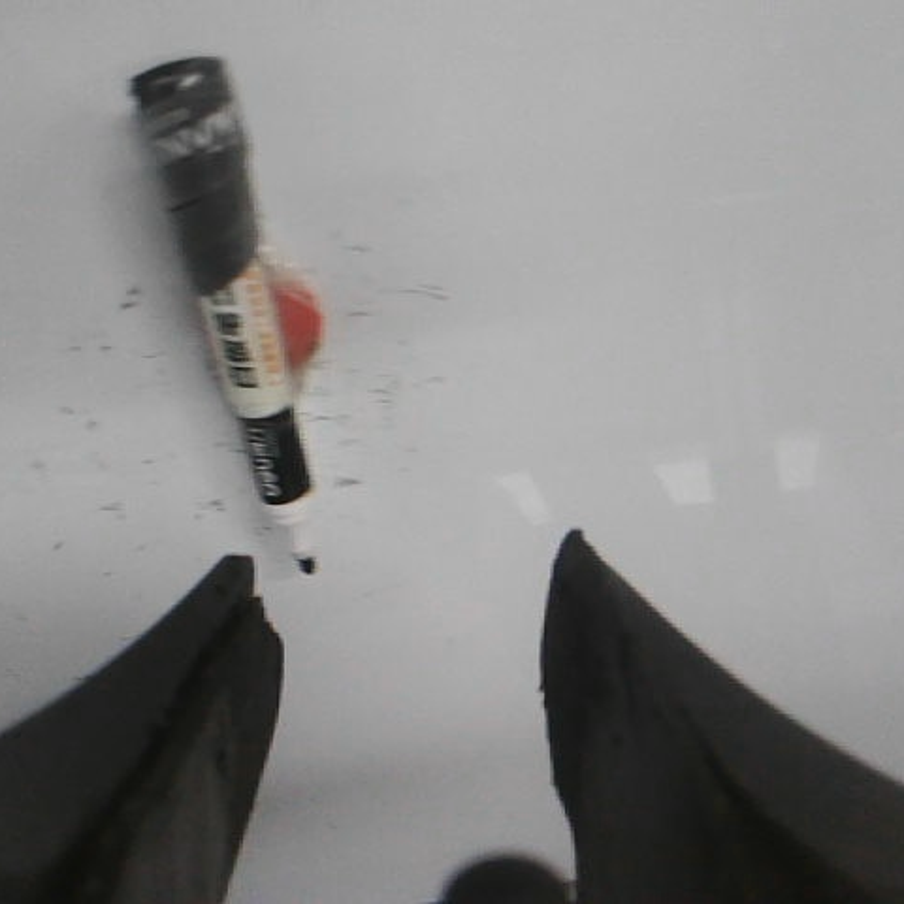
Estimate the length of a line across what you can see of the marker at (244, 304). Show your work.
Real size ≈ 11.8 cm
Edges: (174, 63), (308, 520)
Apparent size = √((308 - 174)² + (520 - 63)²) = 476 px
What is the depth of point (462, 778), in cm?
34.5
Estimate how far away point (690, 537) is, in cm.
29.6
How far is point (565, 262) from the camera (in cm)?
24.2
